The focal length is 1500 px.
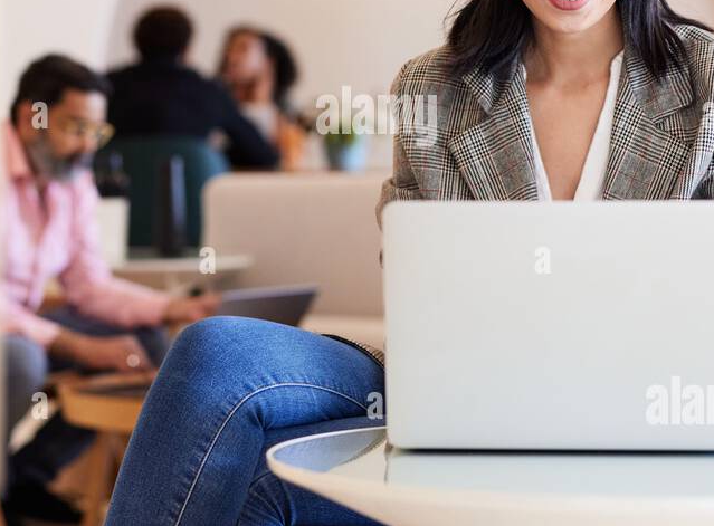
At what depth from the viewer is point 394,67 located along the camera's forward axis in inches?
316

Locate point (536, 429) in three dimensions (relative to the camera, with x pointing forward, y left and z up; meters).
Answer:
(1.37, -0.16, -0.15)

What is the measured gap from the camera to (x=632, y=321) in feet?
4.38

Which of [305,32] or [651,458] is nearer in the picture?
[651,458]

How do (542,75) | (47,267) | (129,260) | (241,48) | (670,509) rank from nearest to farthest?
(670,509), (542,75), (47,267), (129,260), (241,48)

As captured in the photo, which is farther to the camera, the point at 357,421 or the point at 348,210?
the point at 348,210

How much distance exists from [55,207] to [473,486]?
8.71 feet

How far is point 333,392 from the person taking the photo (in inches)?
70.9

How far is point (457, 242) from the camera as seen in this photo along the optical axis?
1346mm

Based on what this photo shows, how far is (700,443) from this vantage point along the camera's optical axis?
4.48 feet

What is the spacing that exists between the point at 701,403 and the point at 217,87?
4538 mm

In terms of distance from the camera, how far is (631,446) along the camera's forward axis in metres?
1.37

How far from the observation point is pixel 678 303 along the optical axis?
1.33 metres

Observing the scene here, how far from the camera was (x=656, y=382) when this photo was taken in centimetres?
135

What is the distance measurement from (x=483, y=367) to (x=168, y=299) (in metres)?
2.54

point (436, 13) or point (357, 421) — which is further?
point (436, 13)

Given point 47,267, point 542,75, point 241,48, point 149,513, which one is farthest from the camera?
point 241,48

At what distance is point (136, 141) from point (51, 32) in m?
1.64

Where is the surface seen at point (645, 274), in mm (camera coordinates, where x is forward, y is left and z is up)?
(1329, -255, -10)

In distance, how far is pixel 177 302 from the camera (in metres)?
3.79

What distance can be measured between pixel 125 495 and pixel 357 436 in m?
0.31

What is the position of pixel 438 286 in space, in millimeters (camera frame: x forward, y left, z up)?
(1350, -73, -21)

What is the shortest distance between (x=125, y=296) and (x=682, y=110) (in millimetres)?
2293
